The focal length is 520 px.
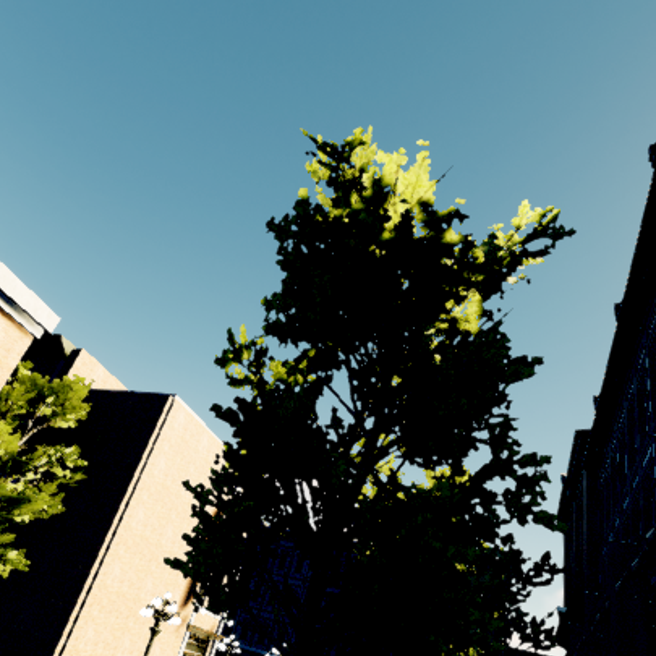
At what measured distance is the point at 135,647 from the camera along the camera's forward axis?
19891 mm

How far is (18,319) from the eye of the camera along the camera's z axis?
15.7m

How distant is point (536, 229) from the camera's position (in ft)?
32.0

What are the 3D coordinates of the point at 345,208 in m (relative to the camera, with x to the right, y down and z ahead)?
(0.31, -2.03, 9.39)

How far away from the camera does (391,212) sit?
8.68 m

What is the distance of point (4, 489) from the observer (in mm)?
15708

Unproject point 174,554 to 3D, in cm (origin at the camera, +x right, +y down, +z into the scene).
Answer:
(-702, 1042, 2241)

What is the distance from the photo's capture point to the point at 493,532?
6.51m

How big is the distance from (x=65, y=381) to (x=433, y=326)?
14.9 metres

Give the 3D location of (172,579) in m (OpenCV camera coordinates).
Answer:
(-7.09, 11.51, 22.24)

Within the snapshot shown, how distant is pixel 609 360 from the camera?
54.2 ft

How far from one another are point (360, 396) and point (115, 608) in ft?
54.6

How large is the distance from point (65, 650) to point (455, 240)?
61.9 ft

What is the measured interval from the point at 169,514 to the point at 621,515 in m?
17.6

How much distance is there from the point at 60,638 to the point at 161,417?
9.06 m

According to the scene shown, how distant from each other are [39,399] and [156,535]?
24.8 ft

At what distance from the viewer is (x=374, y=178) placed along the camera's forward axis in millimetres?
8607

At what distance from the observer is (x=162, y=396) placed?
2289 cm
